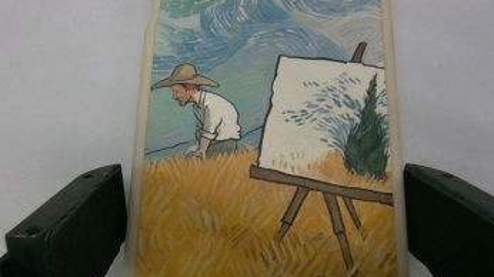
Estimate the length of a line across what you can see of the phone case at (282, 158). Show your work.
Real span ≈ 7.8 cm
Opposite edges: (133, 158), (401, 158)
Span in pixels = 401 - 133 = 268 px
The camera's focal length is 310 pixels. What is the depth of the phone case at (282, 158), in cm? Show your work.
Distance from the camera = focal length * real span / span in pixels = 310 * 7.8 / 268 = 9.0 cm
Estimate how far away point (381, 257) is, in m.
0.087
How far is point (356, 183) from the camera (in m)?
0.091
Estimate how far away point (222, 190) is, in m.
0.091
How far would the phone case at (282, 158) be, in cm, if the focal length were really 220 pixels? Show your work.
Distance from the camera = focal length * real span / span in pixels = 220 * 7.8 / 268 = 6.4 cm
